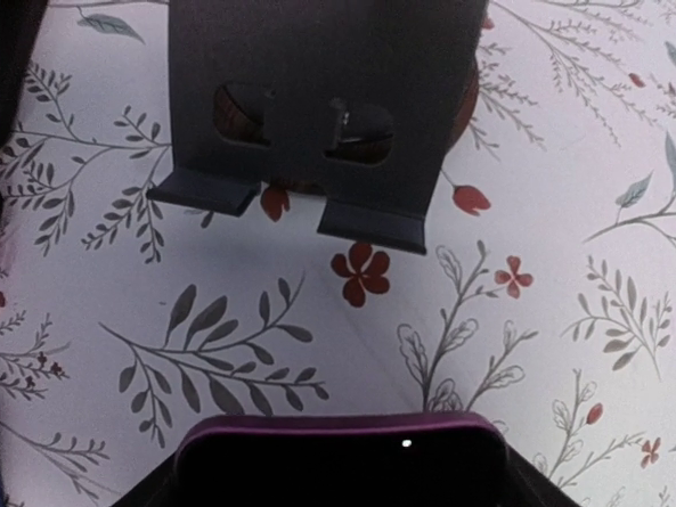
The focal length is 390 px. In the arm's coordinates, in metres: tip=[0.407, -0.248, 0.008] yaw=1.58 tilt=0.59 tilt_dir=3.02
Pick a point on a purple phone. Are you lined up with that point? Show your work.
Purple phone: at (414, 479)
Spot straight below the gripper: (345, 464)
Error right in the image ≈ 0.014 m
Error up in the image ≈ 0.001 m
Image right, in the arm's axes = (cos(yaw), sin(yaw)) = (cos(1.58), sin(1.58)) = (-0.009, 1.000)
Image up, in the arm's axes = (-sin(yaw), cos(yaw)) = (-1.000, -0.009)
Move = error right × image right + error up × image up = 0.014 × (-0.009, 1.000) + 0.001 × (-1.000, -0.009) = (-0.001, 0.014) m
Goal = tip + move = (0.407, -0.248) + (-0.001, 0.014) = (0.406, -0.234) m
Length of the move = √((-0.001)² + 0.014²) = 0.014 m
Lined up (within 0.02 m)? 0.014 < 0.02, so yes
